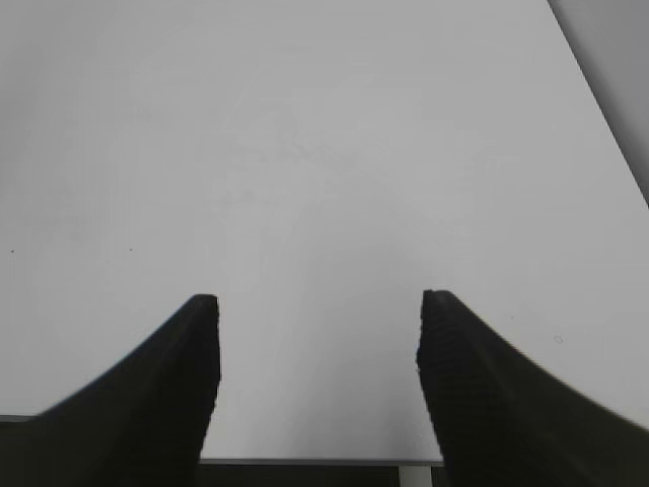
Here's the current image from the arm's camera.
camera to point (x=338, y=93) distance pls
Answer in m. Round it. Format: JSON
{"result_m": 0.54}
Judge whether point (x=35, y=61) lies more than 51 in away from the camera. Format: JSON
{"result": false}
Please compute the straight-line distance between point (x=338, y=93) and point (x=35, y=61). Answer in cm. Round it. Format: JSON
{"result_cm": 34}
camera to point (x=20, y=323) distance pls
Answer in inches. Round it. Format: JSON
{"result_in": 15}
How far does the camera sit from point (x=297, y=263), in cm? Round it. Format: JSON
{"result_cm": 41}
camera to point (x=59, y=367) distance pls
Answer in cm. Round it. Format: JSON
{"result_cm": 36}
